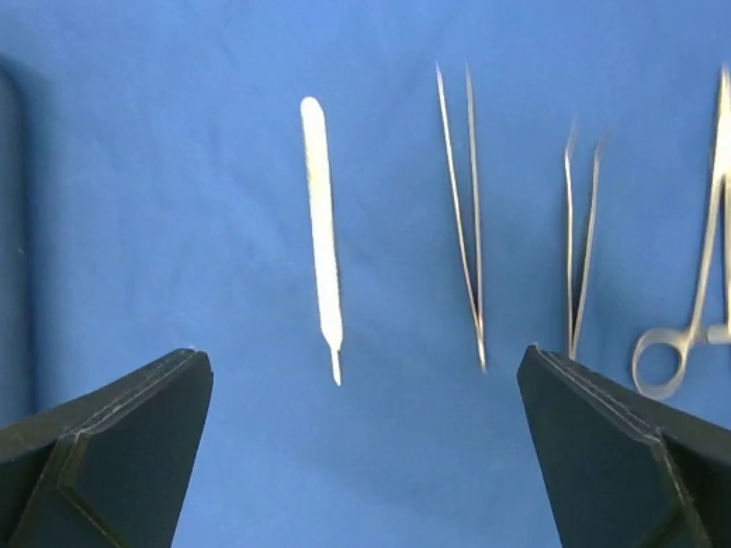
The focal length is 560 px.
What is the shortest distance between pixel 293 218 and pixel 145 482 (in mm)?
155

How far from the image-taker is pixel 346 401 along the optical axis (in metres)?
0.258

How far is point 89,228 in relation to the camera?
0.255 metres

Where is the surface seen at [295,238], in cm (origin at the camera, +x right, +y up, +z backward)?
(-3.1, 1.6, -25.0)

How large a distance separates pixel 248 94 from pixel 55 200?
102mm

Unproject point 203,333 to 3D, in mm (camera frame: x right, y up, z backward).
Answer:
(-76, -28, -258)

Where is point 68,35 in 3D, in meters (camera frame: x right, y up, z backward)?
(-0.131, 0.105, -0.243)

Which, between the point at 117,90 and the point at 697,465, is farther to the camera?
the point at 117,90

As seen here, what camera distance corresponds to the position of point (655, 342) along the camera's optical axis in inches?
9.62

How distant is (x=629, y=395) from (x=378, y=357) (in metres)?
0.159

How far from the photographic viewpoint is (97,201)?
25.2 cm

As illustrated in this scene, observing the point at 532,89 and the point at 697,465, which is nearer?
the point at 697,465

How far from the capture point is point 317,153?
9.59 inches

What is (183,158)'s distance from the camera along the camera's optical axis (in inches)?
9.75

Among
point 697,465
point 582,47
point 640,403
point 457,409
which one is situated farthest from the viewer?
point 457,409

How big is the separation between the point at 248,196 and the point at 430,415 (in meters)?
0.131

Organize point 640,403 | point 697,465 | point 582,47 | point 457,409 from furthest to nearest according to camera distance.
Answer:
point 457,409, point 582,47, point 640,403, point 697,465

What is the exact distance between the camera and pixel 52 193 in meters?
0.253

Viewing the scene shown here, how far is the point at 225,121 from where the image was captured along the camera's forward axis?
24.4 centimetres

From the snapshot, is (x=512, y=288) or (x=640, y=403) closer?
(x=640, y=403)

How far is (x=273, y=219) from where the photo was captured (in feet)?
0.818

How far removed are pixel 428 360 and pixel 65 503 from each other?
188 mm

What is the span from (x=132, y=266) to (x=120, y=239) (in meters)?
0.013
